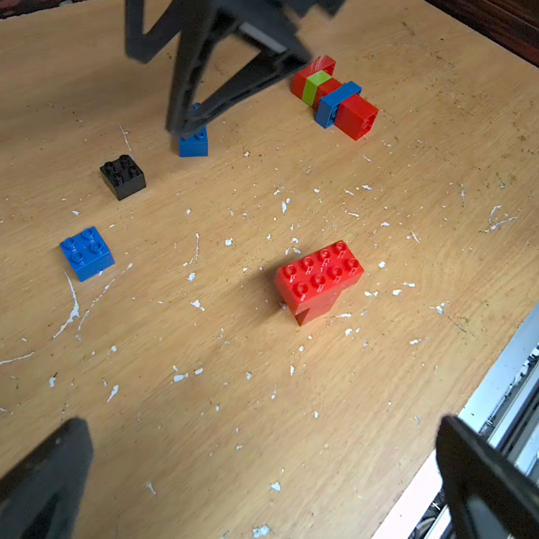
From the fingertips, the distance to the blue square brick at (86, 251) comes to 0.253 m.
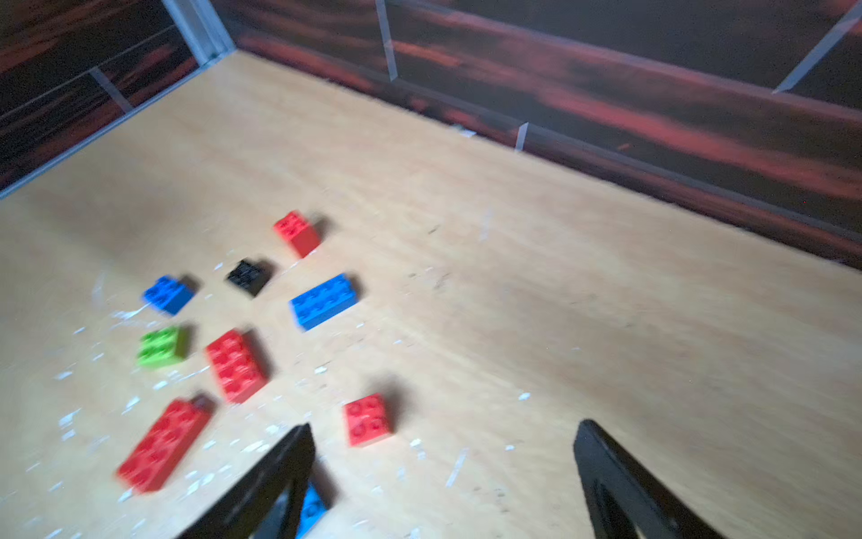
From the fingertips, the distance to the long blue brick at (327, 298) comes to 0.258 m.
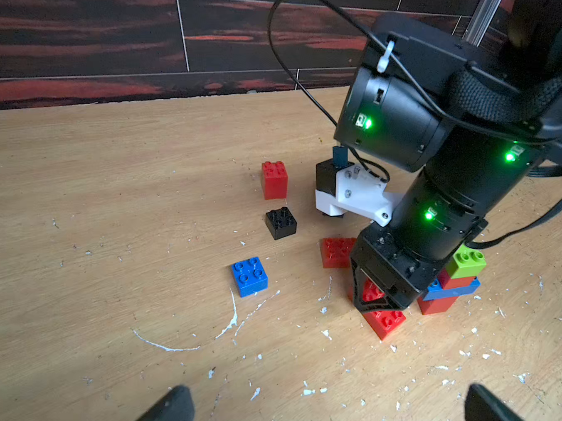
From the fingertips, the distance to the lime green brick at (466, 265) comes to 0.233 m.
